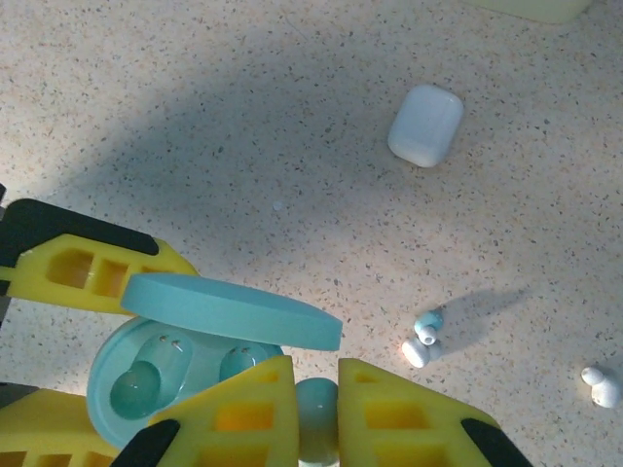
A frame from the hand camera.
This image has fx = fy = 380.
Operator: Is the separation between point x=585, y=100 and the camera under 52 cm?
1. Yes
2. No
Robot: 1. Yes
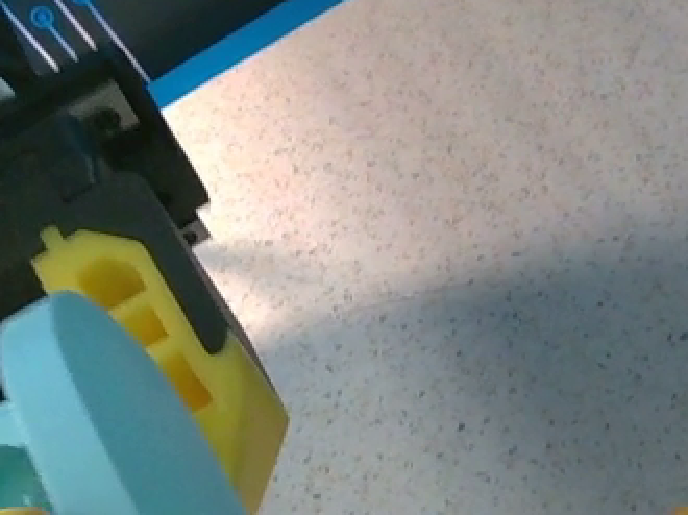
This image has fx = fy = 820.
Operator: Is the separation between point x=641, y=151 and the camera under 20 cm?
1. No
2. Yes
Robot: 1. No
